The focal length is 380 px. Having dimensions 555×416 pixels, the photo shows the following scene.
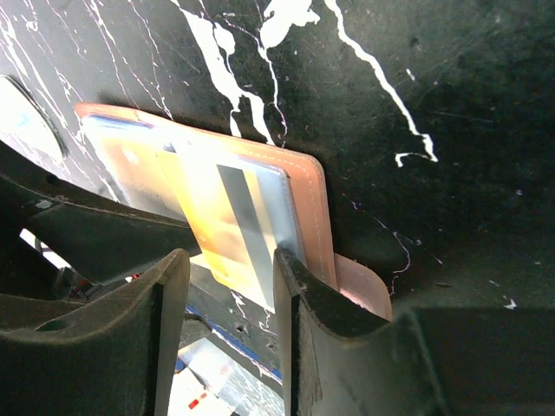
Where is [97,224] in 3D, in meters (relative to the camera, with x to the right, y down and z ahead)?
(-0.087, 0.008, 0.175)

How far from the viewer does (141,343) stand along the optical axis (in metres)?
0.080

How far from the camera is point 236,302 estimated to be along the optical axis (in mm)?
250

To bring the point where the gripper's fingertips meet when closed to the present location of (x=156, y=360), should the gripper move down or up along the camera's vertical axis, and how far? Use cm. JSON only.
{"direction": "down", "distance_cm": 2.0}

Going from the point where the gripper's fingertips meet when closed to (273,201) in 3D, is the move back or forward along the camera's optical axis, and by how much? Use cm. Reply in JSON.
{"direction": "back", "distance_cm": 2.2}

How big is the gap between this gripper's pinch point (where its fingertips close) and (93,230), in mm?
77

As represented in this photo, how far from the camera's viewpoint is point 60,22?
0.545 ft

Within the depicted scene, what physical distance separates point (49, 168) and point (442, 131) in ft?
1.523

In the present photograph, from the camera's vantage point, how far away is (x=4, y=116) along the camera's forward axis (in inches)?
14.64

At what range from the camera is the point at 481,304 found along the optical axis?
10.3cm

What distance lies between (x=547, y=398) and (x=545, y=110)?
5.2 centimetres

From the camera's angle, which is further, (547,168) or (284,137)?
(284,137)

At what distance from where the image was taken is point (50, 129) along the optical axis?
296 mm

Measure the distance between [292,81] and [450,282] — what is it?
0.226ft

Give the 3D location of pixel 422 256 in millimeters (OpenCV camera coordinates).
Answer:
(40, 14, 107)

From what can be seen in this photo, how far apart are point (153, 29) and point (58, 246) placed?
4.78 inches

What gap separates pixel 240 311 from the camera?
0.260 metres

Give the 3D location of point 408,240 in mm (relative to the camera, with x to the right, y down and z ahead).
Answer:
(36, 9, 107)

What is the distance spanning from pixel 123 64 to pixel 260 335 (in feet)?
0.651

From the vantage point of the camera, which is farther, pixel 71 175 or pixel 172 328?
pixel 71 175

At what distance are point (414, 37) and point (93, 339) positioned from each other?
0.077 m

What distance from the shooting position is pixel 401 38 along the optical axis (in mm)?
74

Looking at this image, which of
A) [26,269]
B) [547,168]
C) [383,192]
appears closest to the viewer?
[547,168]

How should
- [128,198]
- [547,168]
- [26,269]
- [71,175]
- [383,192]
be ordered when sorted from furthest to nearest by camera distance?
[71,175] > [128,198] > [26,269] > [383,192] > [547,168]

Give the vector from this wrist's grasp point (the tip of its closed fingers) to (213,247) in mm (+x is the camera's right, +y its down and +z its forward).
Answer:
(-11, 0, 31)

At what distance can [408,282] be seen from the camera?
0.387 feet

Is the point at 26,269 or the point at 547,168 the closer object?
the point at 547,168
